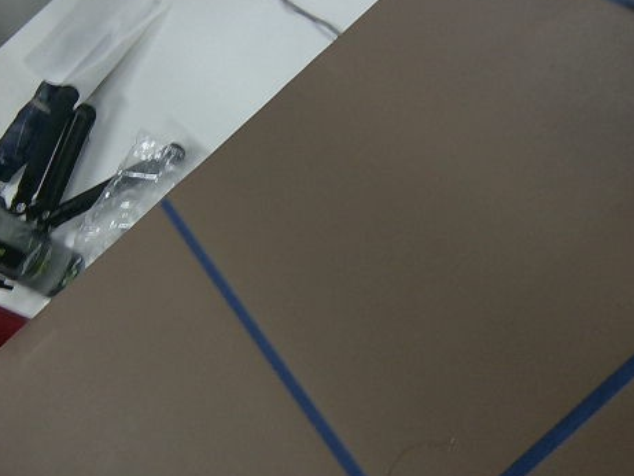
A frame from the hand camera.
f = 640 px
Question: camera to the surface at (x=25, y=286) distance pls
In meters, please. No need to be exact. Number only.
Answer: 0.74

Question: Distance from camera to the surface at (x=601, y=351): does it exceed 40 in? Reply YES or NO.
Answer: NO

